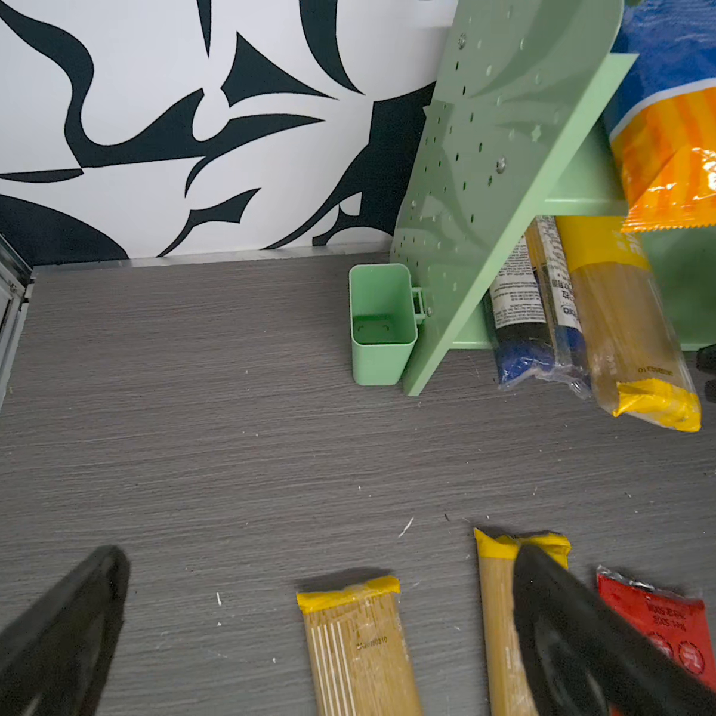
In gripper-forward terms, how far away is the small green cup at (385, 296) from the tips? The small green cup at (385, 296) is 349 millimeters ahead.
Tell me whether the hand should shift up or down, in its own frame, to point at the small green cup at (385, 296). In the gripper's frame, the vertical direction toward the small green cup at (385, 296) is down.
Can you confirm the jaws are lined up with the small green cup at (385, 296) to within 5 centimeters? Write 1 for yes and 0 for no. 0
